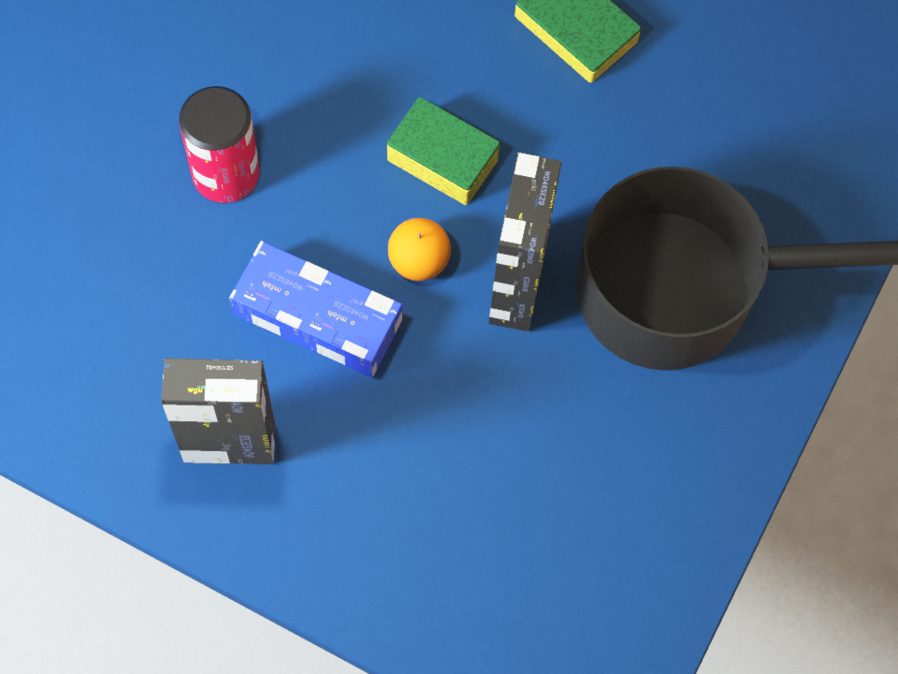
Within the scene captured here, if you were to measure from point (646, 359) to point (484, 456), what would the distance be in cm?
17.7

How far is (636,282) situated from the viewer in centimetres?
177.4

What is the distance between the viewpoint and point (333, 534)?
168.2 centimetres

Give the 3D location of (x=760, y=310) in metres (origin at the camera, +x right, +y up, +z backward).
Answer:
(0.298, 0.026, -1.771)

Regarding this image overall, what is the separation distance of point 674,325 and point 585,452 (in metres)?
0.154

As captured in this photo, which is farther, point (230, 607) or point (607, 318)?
point (230, 607)

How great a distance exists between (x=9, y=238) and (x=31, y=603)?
0.692m

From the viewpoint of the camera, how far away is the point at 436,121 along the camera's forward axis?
70.49 inches

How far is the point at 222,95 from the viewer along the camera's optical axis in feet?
5.582

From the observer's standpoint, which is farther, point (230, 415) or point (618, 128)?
point (618, 128)

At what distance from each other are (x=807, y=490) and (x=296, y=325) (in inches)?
36.89

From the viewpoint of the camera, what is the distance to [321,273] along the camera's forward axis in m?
1.725

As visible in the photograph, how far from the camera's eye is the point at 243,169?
1745 mm

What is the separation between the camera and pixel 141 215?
1.790 metres

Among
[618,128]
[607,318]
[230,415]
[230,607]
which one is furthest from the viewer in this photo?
[230,607]

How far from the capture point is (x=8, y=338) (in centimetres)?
174.1

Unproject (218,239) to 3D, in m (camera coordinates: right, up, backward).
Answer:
(-0.223, 0.094, -1.783)
